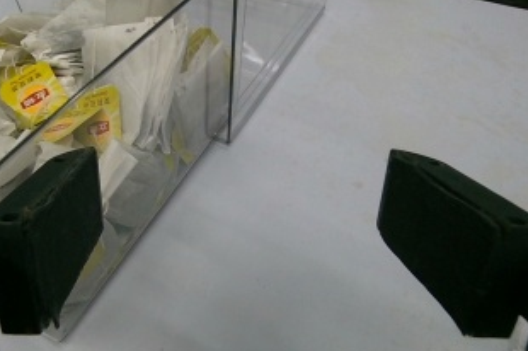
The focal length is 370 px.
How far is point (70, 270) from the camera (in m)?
0.076
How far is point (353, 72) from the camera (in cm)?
27.2
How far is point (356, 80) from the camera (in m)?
0.266
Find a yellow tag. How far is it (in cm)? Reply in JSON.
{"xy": [31, 92], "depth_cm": 18.2}
